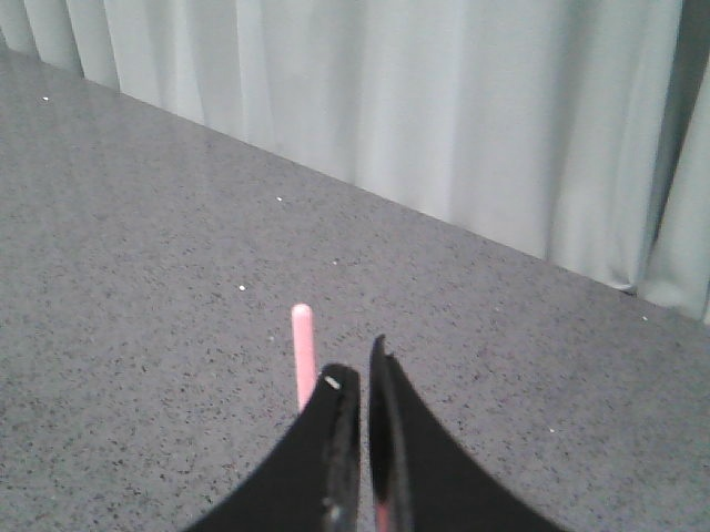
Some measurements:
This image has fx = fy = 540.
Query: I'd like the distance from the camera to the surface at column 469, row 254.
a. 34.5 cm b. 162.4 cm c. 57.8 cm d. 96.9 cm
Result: c. 57.8 cm
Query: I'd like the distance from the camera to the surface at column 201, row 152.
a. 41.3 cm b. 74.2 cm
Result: b. 74.2 cm
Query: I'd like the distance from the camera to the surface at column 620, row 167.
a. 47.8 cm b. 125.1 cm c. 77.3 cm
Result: a. 47.8 cm
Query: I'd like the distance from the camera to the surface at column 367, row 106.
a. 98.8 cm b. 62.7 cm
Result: b. 62.7 cm
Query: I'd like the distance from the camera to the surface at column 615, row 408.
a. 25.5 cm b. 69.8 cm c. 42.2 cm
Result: c. 42.2 cm
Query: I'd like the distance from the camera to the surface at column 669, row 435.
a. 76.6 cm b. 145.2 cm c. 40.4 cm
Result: c. 40.4 cm
